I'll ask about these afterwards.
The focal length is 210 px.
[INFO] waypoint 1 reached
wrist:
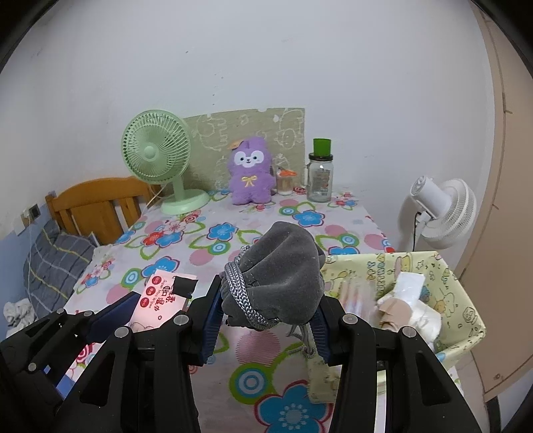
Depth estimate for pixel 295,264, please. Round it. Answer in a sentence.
The distance from the camera to pixel 295,264 comes out to 9 cm.
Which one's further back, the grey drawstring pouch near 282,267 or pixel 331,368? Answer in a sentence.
In terms of distance to the camera, between the grey drawstring pouch near 282,267 and pixel 331,368 the larger belongs to pixel 331,368.
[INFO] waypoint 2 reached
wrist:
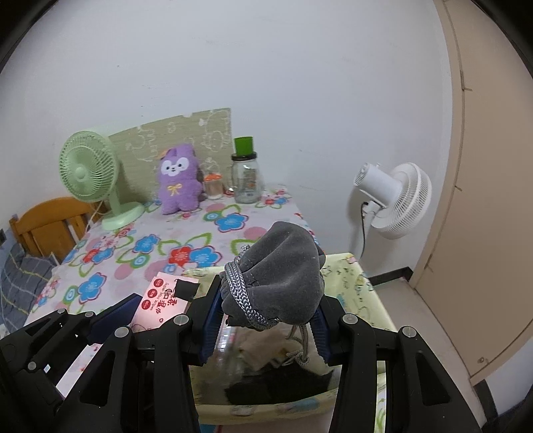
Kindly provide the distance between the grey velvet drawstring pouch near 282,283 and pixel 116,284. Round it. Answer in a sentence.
The direct distance between the grey velvet drawstring pouch near 282,283 and pixel 116,284 works out to 40 cm.
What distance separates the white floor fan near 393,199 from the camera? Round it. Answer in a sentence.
The depth of the white floor fan near 393,199 is 60 cm.
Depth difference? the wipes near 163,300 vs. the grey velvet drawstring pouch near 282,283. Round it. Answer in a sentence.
From the camera, the wipes near 163,300 are more distant than the grey velvet drawstring pouch near 282,283 by 4 cm.
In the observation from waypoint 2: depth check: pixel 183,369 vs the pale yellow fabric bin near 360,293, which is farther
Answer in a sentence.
Comparing how far pixel 183,369 and the pale yellow fabric bin near 360,293 are from the camera, the farther is the pale yellow fabric bin near 360,293.
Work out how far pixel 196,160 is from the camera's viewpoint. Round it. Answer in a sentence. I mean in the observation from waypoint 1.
The camera sees pixel 196,160 at a depth of 70 cm.
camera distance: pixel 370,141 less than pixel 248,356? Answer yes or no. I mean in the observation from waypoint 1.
no
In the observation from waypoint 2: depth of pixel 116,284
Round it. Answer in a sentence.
Along the camera's viewing axis, pixel 116,284 is 33 cm out.
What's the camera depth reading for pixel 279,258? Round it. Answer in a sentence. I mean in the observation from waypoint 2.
Along the camera's viewing axis, pixel 279,258 is 10 cm out.
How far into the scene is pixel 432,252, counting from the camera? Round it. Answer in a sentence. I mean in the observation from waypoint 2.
By my estimate, pixel 432,252 is 92 cm from the camera.
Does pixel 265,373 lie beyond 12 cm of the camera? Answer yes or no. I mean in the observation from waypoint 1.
yes
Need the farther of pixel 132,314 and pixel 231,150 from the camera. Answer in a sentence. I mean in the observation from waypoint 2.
Between pixel 132,314 and pixel 231,150, the one lying at greater depth is pixel 231,150.
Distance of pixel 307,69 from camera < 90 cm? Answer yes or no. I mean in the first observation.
yes
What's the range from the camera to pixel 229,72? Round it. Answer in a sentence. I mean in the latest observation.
Pixel 229,72 has a depth from the camera of 51 cm.
